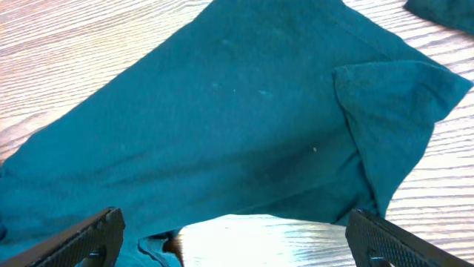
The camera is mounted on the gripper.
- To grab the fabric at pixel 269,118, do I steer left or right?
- The answer is right.
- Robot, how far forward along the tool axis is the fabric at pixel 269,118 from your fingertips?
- Close to 6.3 inches.
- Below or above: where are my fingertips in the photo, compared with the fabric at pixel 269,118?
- The fingertips appear below the fabric at pixel 269,118 in the photo.
